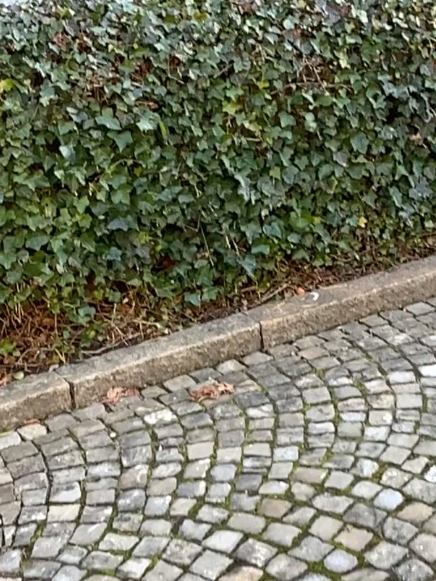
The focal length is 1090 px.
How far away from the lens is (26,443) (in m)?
3.43

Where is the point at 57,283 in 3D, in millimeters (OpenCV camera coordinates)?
(-550, -23, 3781)

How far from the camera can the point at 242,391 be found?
3607 mm

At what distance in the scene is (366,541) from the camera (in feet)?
9.13

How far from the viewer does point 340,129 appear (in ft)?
14.0

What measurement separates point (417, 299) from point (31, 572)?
2002 millimetres

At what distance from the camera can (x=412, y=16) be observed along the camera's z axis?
4377mm

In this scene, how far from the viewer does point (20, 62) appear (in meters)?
3.64

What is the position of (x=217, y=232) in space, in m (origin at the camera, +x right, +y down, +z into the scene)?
(0.00, -0.22, 4.06)

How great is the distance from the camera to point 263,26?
4.08m

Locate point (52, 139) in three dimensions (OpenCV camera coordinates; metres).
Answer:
(-0.55, -0.50, 3.67)

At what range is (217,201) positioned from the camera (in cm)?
403

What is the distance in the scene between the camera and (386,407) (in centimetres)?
344
